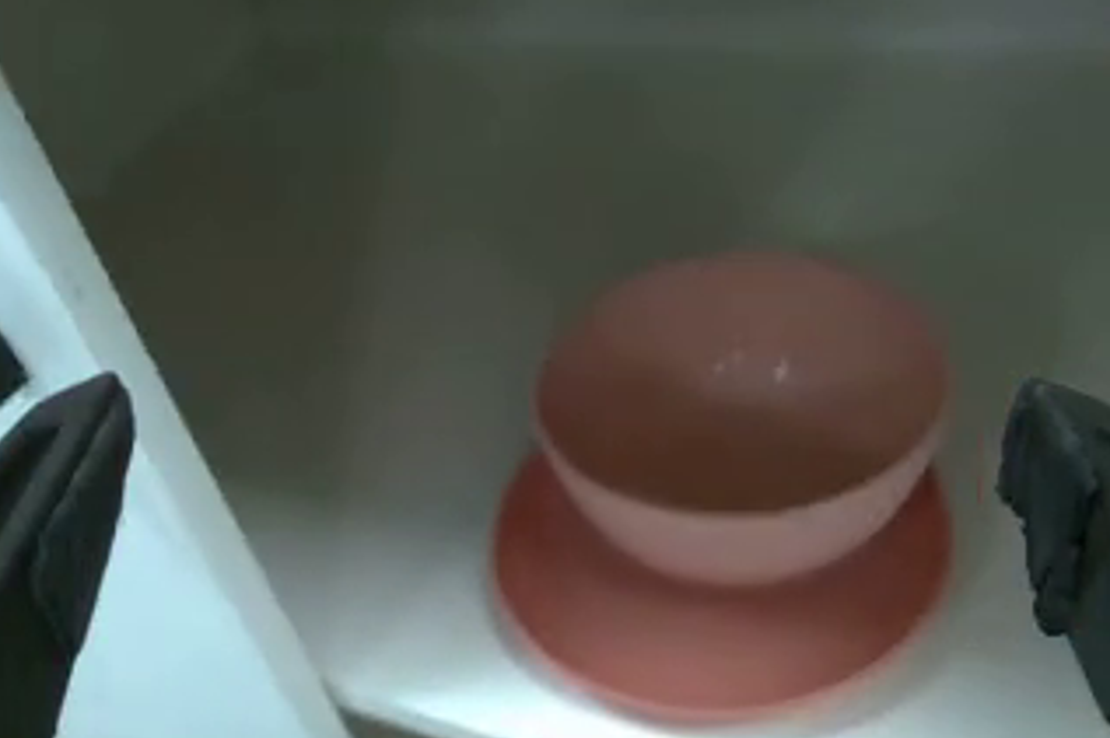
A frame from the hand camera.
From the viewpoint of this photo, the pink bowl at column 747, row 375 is 42.5 centimetres away.
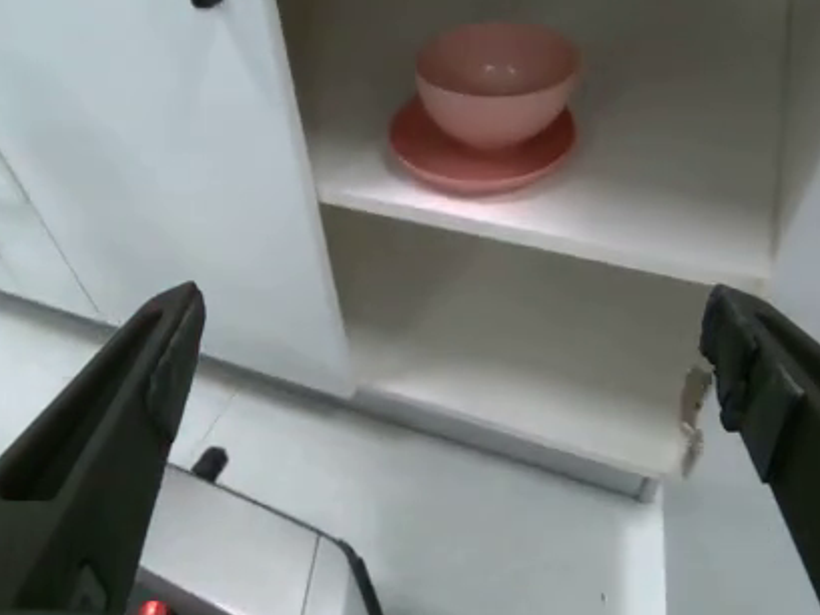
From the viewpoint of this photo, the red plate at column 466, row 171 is 54.2 centimetres away.
